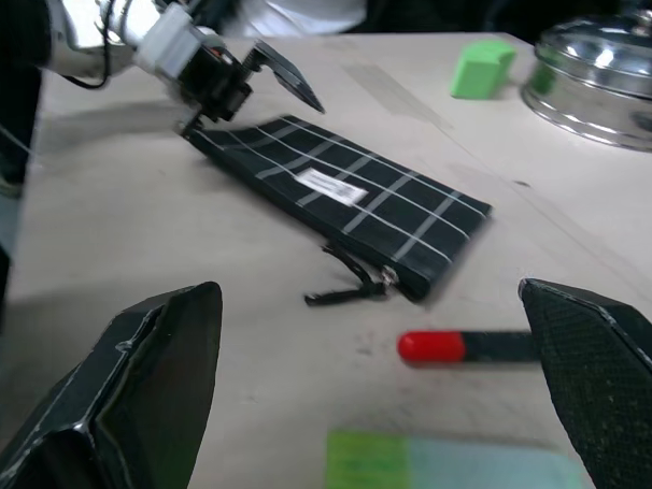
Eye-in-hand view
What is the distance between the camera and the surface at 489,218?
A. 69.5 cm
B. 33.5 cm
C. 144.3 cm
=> B. 33.5 cm
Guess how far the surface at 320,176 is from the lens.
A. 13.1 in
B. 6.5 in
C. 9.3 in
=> A. 13.1 in
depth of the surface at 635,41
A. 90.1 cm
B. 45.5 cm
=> B. 45.5 cm
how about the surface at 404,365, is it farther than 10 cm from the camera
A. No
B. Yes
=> B. Yes
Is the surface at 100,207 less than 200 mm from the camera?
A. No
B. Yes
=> A. No
